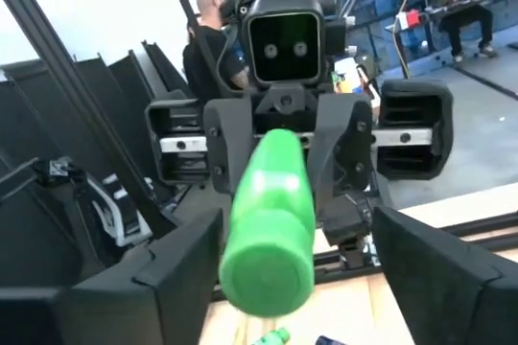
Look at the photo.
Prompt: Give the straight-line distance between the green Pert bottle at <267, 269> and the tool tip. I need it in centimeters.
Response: 4.3 centimeters.

